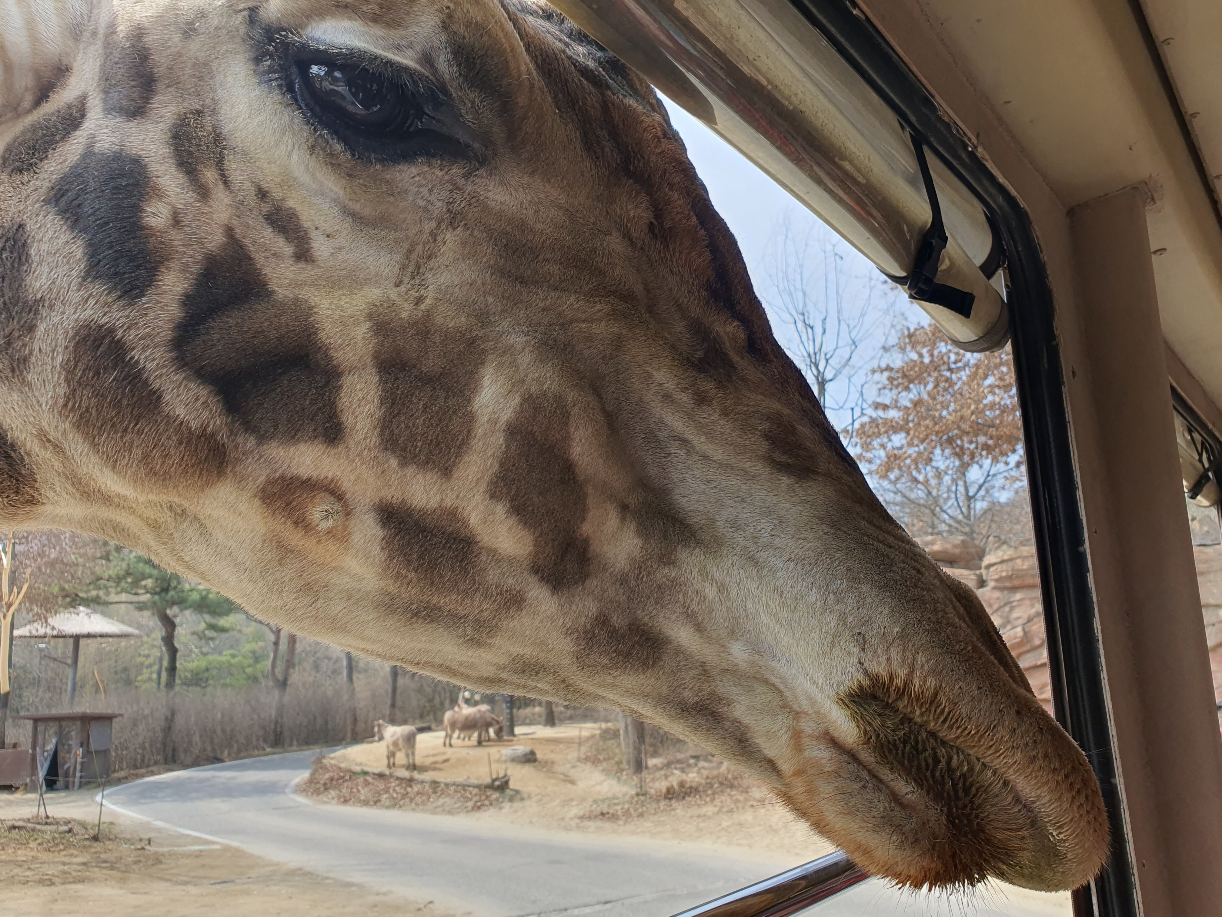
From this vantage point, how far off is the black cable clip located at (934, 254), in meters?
0.592 m.

